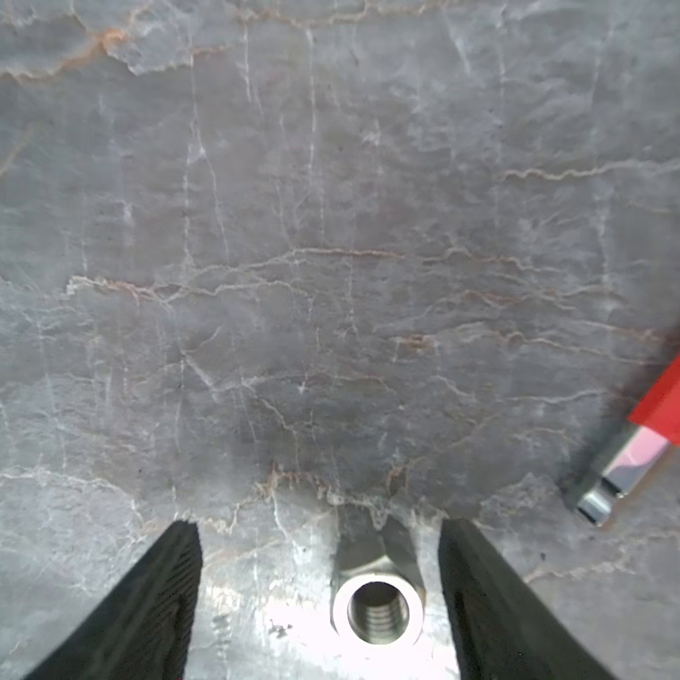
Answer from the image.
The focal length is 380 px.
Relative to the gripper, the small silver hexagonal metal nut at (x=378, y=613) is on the right.
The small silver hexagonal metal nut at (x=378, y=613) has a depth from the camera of 0.103 m.
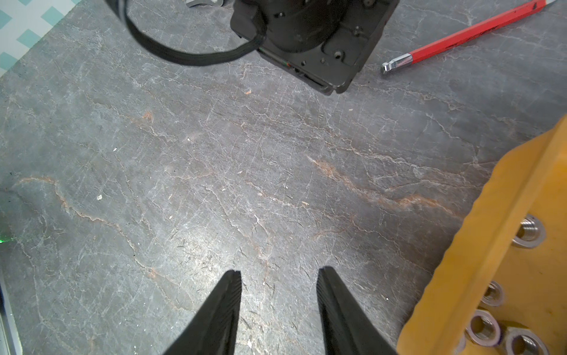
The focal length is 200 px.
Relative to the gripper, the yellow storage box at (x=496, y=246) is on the right.
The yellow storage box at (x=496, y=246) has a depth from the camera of 0.109 m.
